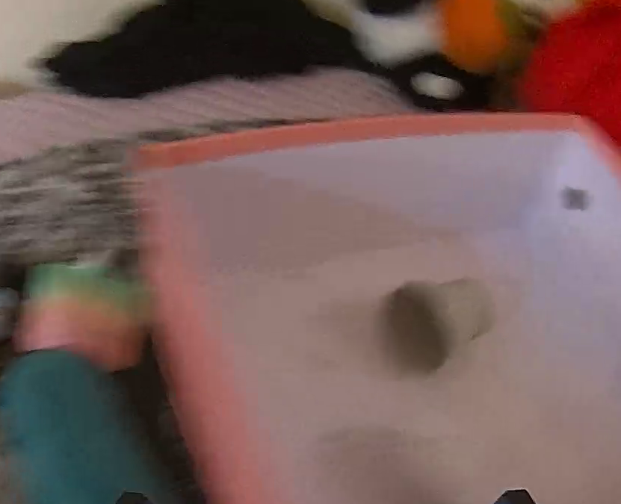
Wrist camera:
Q1. Is the point at (x=481, y=247) more in the foreground than the point at (x=428, y=0)?
a) No b) Yes
A1. b) Yes

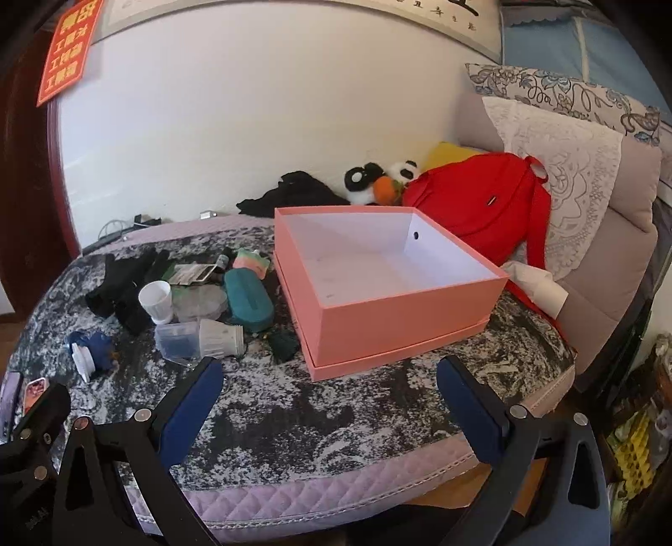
Q2. Is the point at (x=268, y=446) more in the foreground than the point at (x=463, y=130)?
a) Yes b) No
A2. a) Yes

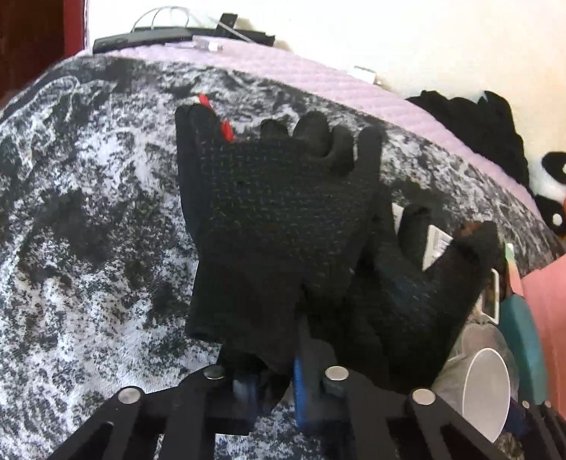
Q3. Is the point at (x=175, y=399) more in the foreground than the point at (x=330, y=250)?
a) Yes b) No
A3. a) Yes

